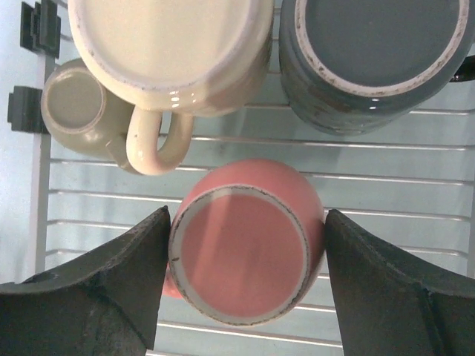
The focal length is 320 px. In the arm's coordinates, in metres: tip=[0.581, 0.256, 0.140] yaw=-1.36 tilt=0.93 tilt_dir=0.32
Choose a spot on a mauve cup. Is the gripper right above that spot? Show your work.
Mauve cup: at (246, 242)
Spot straight below the gripper: (248, 214)
Offset right in the image ≈ 0.002 m
Offset up in the image ≈ -0.010 m
Image right, in the arm's axes = (cos(yaw), sin(yaw)) = (cos(-1.36), sin(-1.36)) = (0.209, -0.978)
Image up, in the arm's axes = (-sin(yaw), cos(yaw)) = (0.978, 0.209)
Move = offset right * image right + offset up * image up = 0.002 * (0.209, -0.978) + (-0.010) * (0.978, 0.209) = (-0.009, -0.004) m
Target = tip + move = (0.581, 0.256) + (-0.009, -0.004) = (0.572, 0.252) m
Length of the move = sqrt((-0.009)^2 + (-0.004)^2) = 0.010 m
Lined up (within 0.02 m)? 0.010 < 0.02, so yes
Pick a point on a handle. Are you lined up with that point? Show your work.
Handle: at (151, 161)
Spot straight below the gripper: (248, 214)
Offset right in the image ≈ -0.055 m
Offset up in the image ≈ 0.026 m
Image right, in the arm's axes = (cos(yaw), sin(yaw)) = (cos(-1.36), sin(-1.36)) = (0.209, -0.978)
Image up, in the arm's axes = (-sin(yaw), cos(yaw)) = (0.978, 0.209)
Move = offset right * image right + offset up * image up = -0.055 * (0.209, -0.978) + 0.026 * (0.978, 0.209) = (0.014, 0.059) m
Target = tip + move = (0.581, 0.256) + (0.014, 0.059) = (0.595, 0.315) m
Length of the move = sqrt(0.014^2 + 0.059^2) = 0.061 m
Lined up (within 0.02 m)? 0.061 >= 0.02, so no
